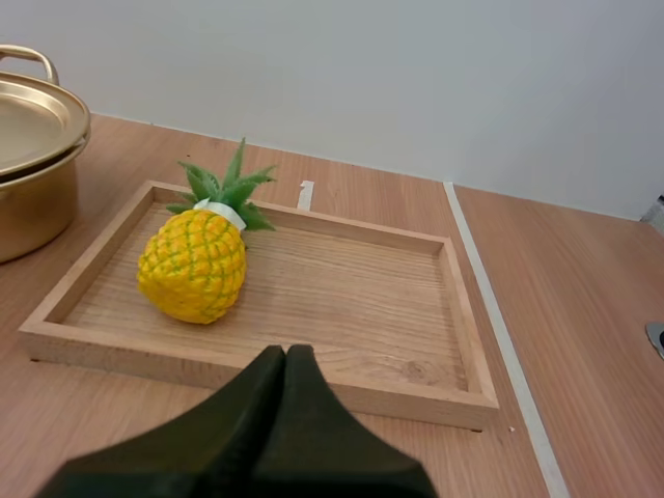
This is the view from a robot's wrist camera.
What's the distance from my viewpoint to the tray at (x=343, y=301)?
Looks like 11.4 inches.

how far away is point (x=51, y=112) from the camera in this shot
11.4 inches from the camera.

The tray at (x=343, y=301) is how far from the pot at (x=30, y=177)?
My estimate is 8.2 inches.

